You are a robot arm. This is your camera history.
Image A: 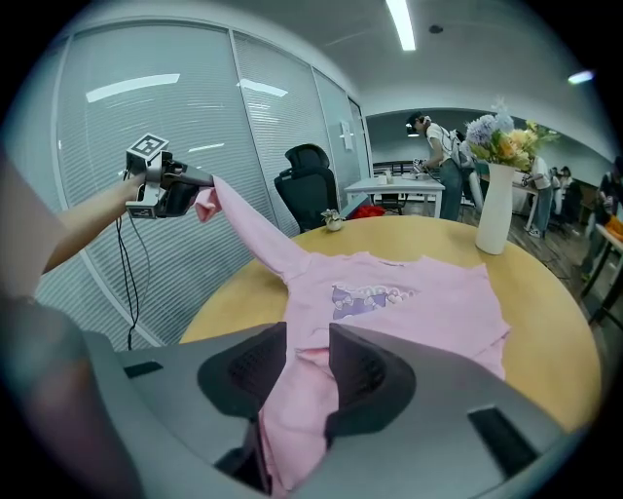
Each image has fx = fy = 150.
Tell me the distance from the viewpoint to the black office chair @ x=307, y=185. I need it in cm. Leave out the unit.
77.3
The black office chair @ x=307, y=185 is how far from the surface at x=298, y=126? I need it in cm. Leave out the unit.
85.9
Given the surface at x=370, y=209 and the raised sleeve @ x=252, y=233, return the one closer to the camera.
raised sleeve @ x=252, y=233
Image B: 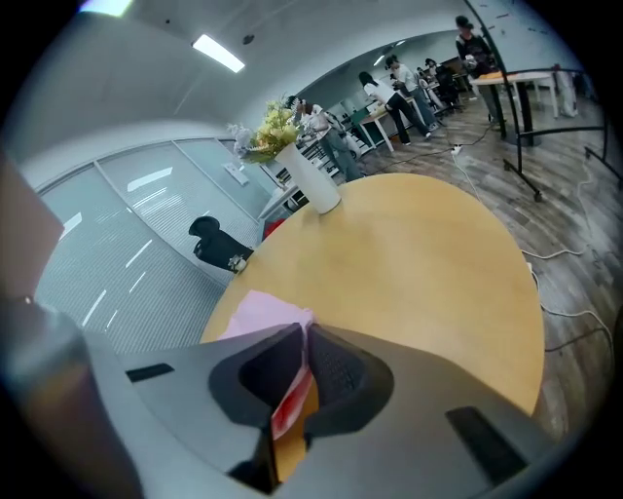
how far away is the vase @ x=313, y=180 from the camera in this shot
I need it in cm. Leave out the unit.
41.6
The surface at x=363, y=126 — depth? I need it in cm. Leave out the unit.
261.5
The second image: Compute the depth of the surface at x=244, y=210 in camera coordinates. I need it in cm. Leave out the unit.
193.7
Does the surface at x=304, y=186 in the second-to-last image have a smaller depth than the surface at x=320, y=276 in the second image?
No
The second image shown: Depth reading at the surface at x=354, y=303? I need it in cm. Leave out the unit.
20.0
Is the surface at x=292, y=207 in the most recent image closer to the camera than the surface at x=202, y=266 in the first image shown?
No
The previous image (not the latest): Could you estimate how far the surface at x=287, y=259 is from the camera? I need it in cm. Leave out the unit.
35.5
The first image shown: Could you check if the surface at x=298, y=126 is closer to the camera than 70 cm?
No
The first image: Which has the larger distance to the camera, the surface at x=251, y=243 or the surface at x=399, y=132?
surface at x=399, y=132
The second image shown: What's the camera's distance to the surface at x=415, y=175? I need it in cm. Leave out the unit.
27.8
